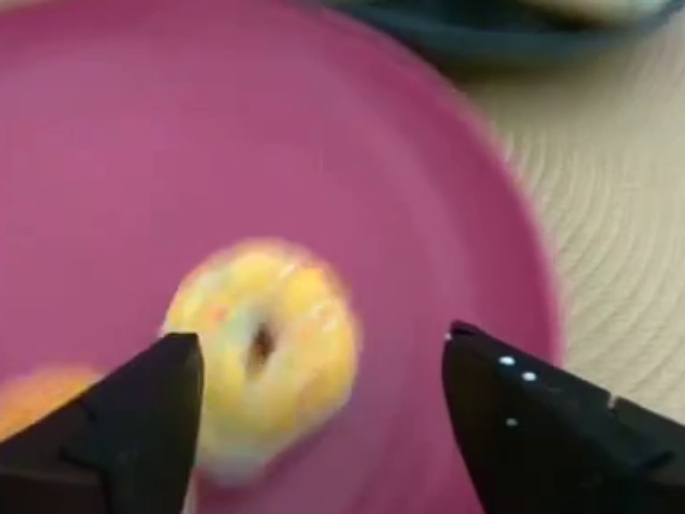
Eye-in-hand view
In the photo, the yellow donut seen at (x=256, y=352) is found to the left of the gripper.
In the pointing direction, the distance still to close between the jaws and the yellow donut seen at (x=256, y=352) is 0.010 m.
